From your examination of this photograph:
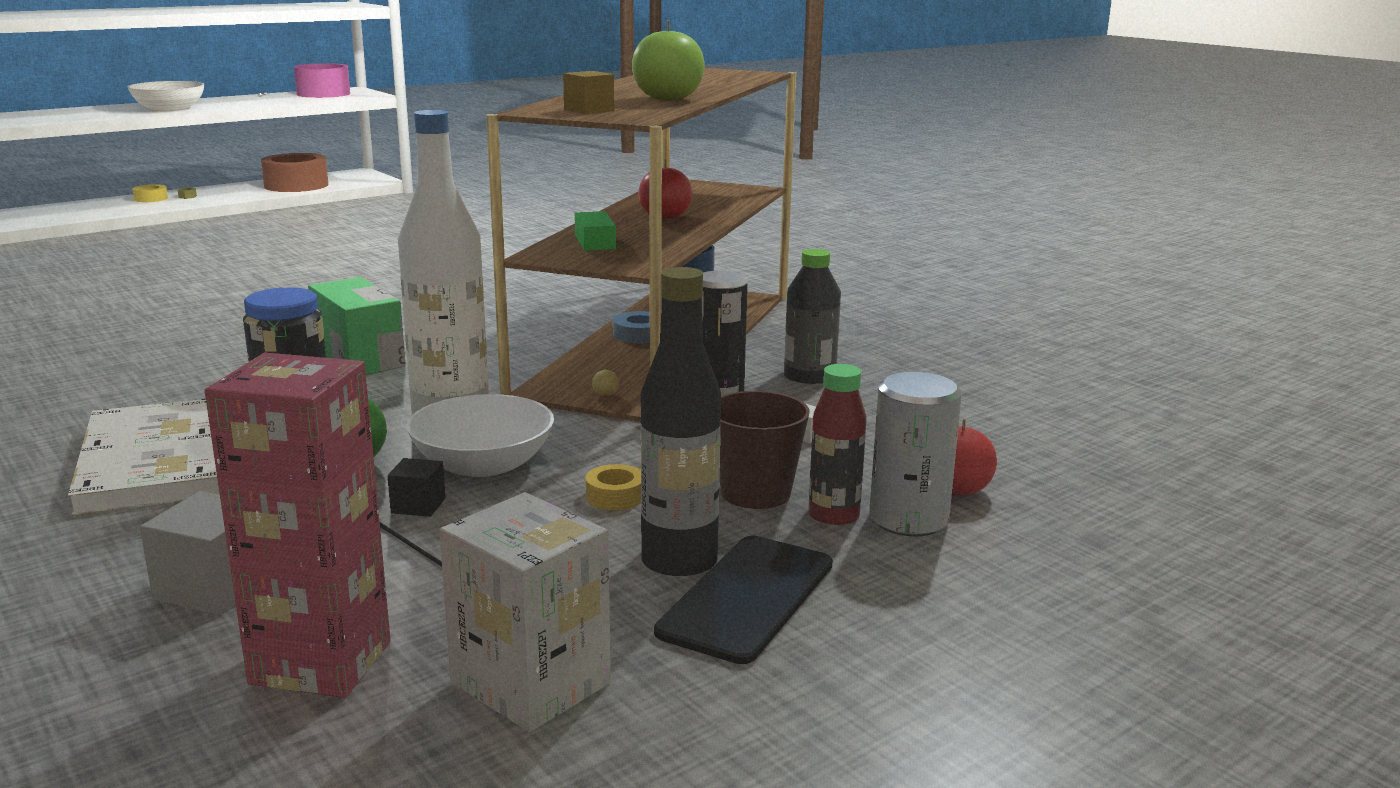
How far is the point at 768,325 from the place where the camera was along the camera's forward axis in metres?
1.492

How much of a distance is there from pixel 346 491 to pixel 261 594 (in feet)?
0.281

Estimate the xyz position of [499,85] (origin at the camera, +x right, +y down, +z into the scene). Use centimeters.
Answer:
(-59.2, -91.1, 356.2)

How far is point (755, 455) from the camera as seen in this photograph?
39.35 inches

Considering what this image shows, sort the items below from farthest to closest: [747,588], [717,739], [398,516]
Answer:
1. [398,516]
2. [747,588]
3. [717,739]

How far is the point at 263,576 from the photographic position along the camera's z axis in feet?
2.456

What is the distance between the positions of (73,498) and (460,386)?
13.39 inches

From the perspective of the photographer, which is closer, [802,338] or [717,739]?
[717,739]

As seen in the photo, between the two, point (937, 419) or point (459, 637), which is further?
point (937, 419)

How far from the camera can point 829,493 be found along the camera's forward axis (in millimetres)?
993

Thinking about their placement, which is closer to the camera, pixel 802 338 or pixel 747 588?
pixel 747 588

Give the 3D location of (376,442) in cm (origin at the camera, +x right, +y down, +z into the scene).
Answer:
(-28.8, 4.3, 107.5)

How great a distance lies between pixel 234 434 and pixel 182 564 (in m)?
0.192

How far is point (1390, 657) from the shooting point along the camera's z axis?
0.832 metres

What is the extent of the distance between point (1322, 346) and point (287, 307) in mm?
1182

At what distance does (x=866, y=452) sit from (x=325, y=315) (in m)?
0.617

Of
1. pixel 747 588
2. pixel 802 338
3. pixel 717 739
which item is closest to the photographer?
pixel 717 739

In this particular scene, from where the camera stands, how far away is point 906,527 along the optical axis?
0.979 meters

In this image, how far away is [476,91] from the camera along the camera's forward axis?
11.264 ft

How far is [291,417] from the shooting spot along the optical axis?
702 millimetres

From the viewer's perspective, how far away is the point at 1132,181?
2.363 m

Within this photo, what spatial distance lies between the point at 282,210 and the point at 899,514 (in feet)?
4.664

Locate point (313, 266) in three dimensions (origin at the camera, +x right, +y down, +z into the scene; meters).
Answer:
(-0.548, -0.181, 1.712)
